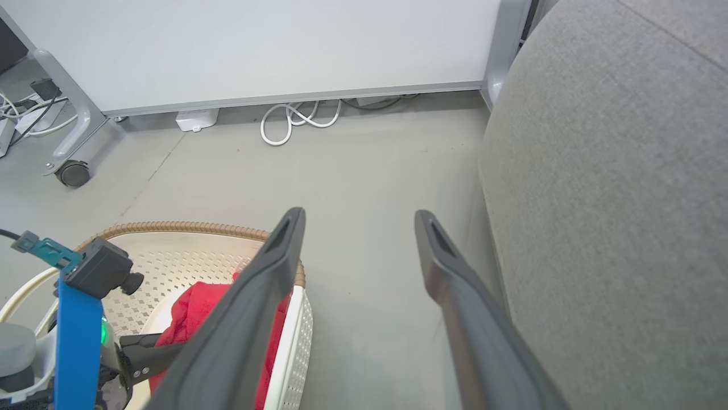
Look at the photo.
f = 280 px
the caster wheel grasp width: 2.6 inches
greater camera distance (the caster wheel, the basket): the caster wheel
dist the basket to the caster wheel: 21.7 inches
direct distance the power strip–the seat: 32.0 inches
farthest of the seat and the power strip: the power strip
